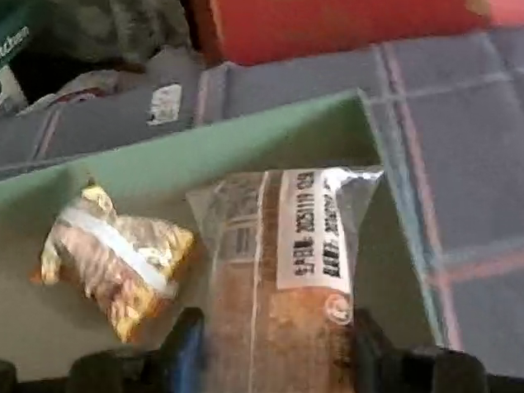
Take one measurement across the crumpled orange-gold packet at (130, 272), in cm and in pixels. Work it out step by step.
Physical size ≈ 8.5 cm
Edges: (47, 234), (177, 295)
Apparent size = sqrt((177 - 47)^2 + (295 - 234)^2) = 144 px
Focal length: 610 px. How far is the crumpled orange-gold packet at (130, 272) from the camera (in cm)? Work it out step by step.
Depth = focal length * physical size / apparent size = 610 * 8.5 / 144 = 36.0 cm
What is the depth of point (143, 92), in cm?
55.3
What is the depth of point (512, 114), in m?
0.41
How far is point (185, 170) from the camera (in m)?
0.41
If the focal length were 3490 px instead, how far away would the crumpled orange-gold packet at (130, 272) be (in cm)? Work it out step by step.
Depth = focal length * physical size / apparent size = 3490 * 8.5 / 144 = 206.0 cm
